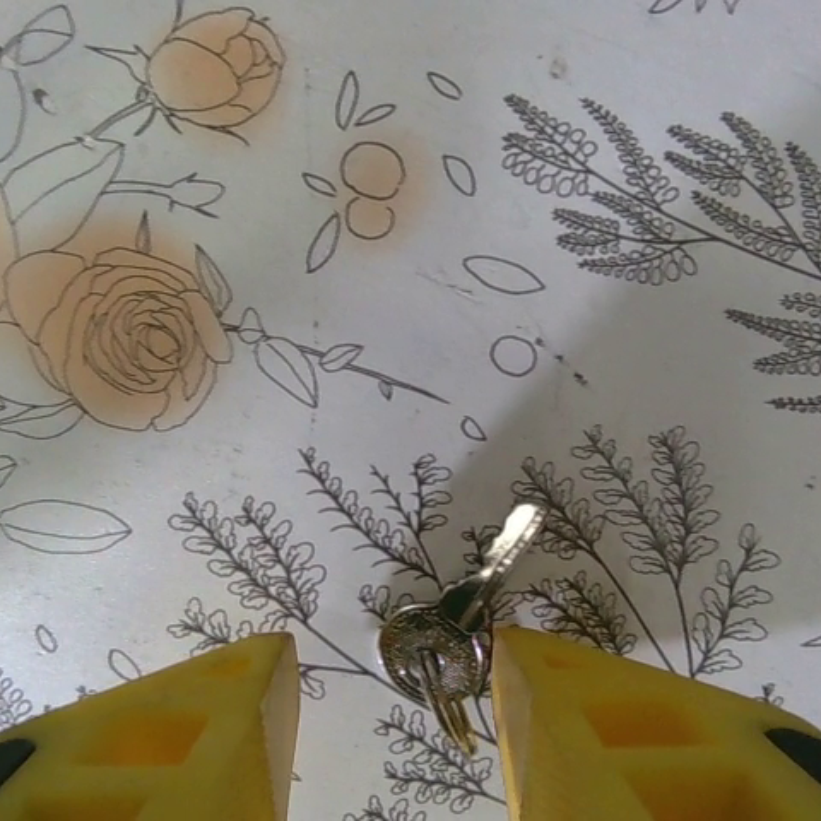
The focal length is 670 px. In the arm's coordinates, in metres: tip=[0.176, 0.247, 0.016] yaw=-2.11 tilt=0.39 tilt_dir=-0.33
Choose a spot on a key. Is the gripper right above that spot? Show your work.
Key: at (460, 625)
Where the gripper would land: (398, 650)
Error right in the image ≈ 0.008 m
Error up in the image ≈ 0.004 m
Image right, in the arm's axes = (cos(yaw), sin(yaw)) = (cos(-2.11), sin(-2.11)) = (-0.513, -0.858)
Image up, in the arm's axes = (-sin(yaw), cos(yaw)) = (0.858, -0.513)
Move = error right × image right + error up × image up = 0.008 × (-0.513, -0.858) + 0.004 × (0.858, -0.513) = (-0.001, -0.009) m
Target = tip + move = (0.176, 0.247) + (-0.001, -0.009) = (0.175, 0.238) m
Distance to move = √((-0.001)² + (-0.009)²) = 0.009 m
Lined up (within 0.02 m)? 0.009 < 0.02, so yes
